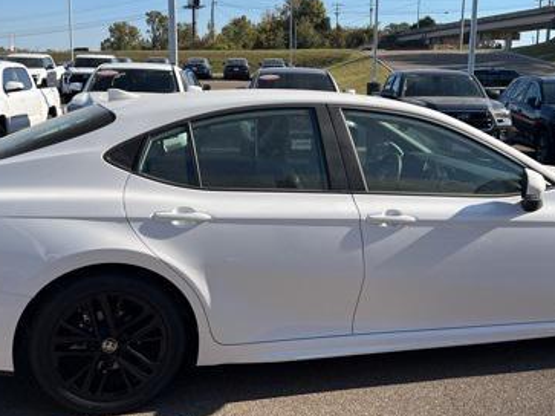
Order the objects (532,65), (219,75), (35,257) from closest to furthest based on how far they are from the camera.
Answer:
(35,257) < (532,65) < (219,75)

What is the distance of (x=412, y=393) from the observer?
4072mm

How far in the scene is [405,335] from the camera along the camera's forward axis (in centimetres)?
409

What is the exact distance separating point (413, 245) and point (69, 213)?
5.56 feet

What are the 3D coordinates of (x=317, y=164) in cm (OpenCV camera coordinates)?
(20, -22, 403)

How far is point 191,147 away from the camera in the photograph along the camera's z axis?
3922 millimetres

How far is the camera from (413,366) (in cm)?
445

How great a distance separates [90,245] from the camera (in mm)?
3571

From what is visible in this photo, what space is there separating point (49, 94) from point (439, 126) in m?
12.9

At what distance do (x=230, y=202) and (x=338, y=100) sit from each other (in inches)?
33.2

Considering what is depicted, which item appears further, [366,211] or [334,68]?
[334,68]

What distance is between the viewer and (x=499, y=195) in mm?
4221

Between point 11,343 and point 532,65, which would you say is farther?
point 532,65

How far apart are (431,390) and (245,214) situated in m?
1.39

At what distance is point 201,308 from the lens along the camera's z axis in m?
3.77

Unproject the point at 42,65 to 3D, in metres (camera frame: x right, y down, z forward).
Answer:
(-9.19, -5.58, 31.09)

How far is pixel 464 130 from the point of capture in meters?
4.28

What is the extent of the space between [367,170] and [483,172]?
0.68m

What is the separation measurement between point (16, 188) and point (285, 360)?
1.54 metres

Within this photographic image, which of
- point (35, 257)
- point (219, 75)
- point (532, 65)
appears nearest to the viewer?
point (35, 257)

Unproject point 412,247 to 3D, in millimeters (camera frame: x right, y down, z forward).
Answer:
(687, 199, 3984)

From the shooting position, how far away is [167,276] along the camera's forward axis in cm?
369
